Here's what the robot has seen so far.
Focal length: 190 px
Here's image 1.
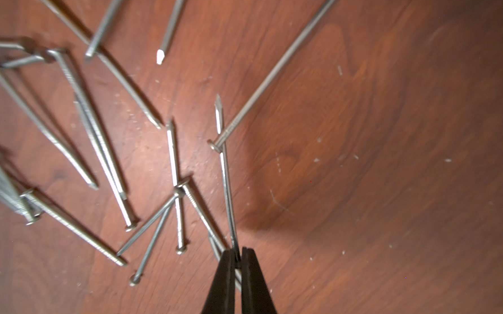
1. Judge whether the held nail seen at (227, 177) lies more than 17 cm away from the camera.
No
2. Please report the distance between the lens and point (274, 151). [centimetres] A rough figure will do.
Approximately 9 cm
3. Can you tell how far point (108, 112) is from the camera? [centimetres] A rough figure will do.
Approximately 9 cm
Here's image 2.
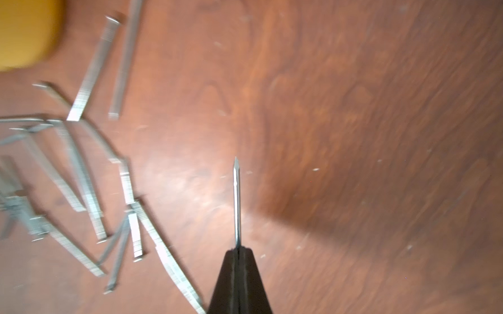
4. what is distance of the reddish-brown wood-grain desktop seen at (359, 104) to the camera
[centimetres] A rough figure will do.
Approximately 10 cm
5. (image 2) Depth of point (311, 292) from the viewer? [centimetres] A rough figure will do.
Approximately 12 cm
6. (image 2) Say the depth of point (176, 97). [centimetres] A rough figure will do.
Approximately 11 cm
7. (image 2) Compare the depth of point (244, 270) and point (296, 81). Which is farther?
Point (296, 81)
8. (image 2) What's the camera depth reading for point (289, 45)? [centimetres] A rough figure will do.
Approximately 10 cm
